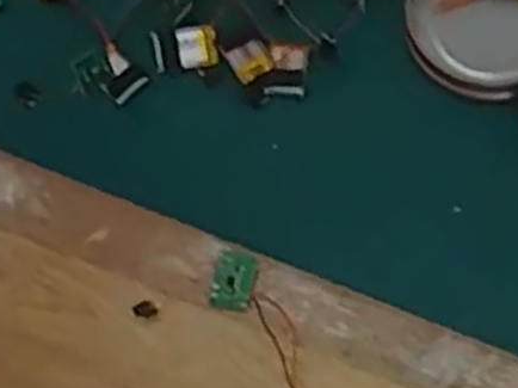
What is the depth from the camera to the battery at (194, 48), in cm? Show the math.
Opposite edges: (197, 25), (197, 71)
True span across the view: about 2.3 cm
Span in the image = 71 - 25 = 46 px
Focal length: about 950 px
Distance = focal length * true span / span in the image = 950 * 2.3 / 46 = 47.5 cm
